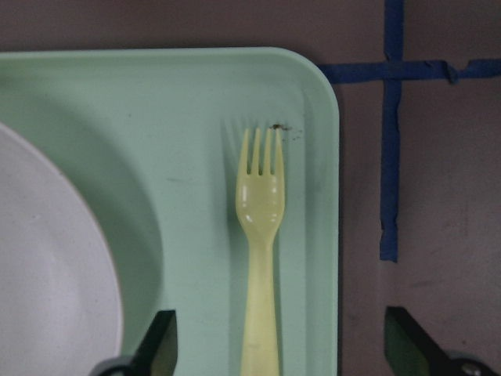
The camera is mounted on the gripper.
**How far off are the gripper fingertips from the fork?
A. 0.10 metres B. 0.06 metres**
B.

